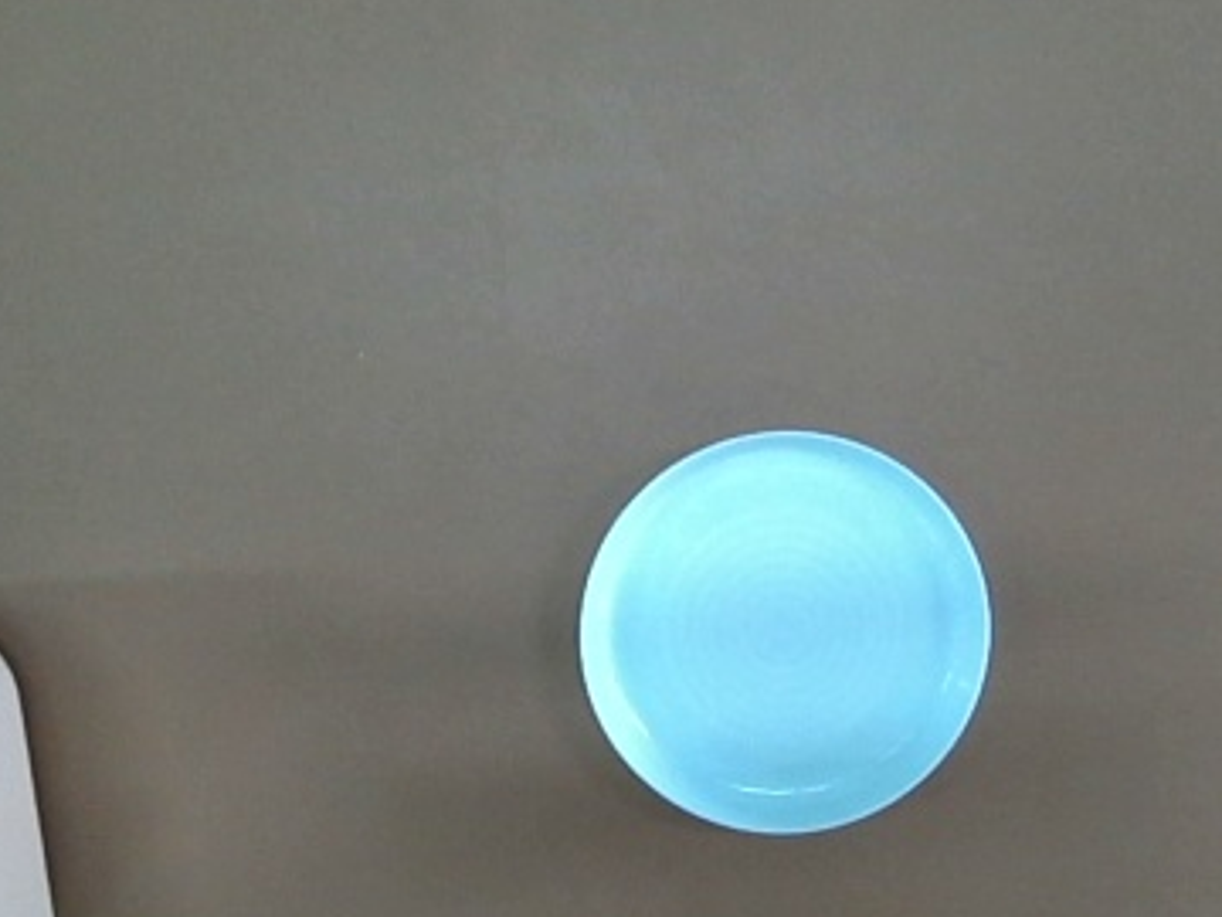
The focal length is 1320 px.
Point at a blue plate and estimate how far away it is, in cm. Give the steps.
Position in the image: (785, 633)
Opposite edges: (582, 633), (989, 633)
Size in pixels = 989 - 582 = 407 px
Real size ~ 18.4 cm
Depth = focal length * real size / size in pixels = 1320 * 18.4 / 407 = 59.7 cm
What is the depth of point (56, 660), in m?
0.608
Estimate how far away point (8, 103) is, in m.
0.573
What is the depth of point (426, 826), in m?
0.623
